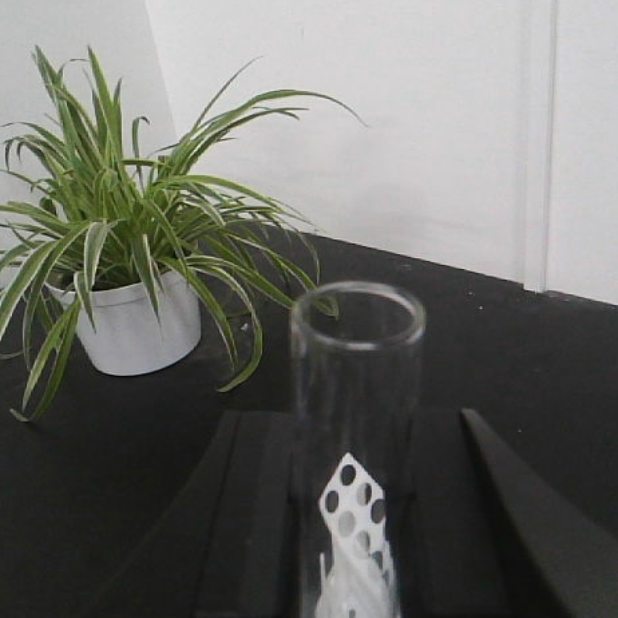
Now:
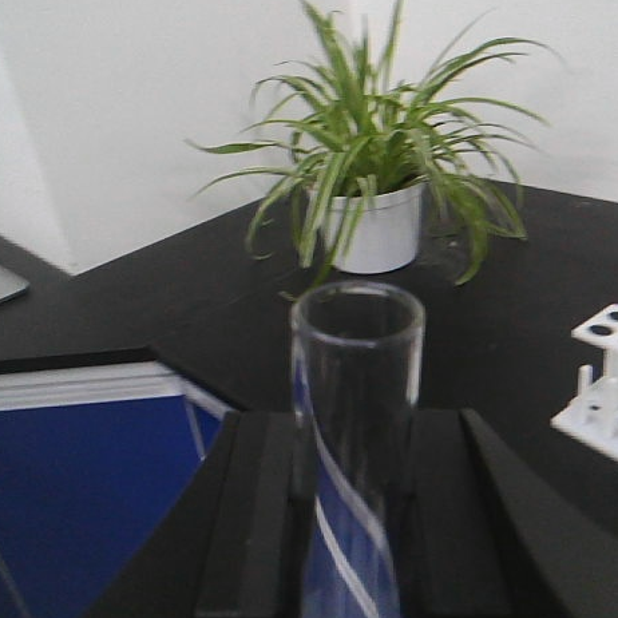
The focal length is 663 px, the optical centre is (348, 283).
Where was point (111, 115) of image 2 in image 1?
out of view
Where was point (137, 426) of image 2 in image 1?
out of view
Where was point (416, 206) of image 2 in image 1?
[184, 291]
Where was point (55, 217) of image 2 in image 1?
out of view
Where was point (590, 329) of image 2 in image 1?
hidden
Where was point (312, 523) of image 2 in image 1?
on the gripper
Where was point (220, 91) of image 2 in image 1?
out of view
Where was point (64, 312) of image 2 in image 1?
out of view
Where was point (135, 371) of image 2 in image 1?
out of view
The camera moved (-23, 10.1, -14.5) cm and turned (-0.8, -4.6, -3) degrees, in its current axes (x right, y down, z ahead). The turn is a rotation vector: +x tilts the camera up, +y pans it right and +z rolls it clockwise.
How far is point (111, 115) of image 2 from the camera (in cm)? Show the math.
Same point in image 1: out of view, so can't triangulate
Estimated depth ≈ 103.5 cm
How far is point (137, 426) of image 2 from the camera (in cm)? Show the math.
Same point in image 1: out of view, so can't triangulate
Estimated depth ≈ 94.9 cm
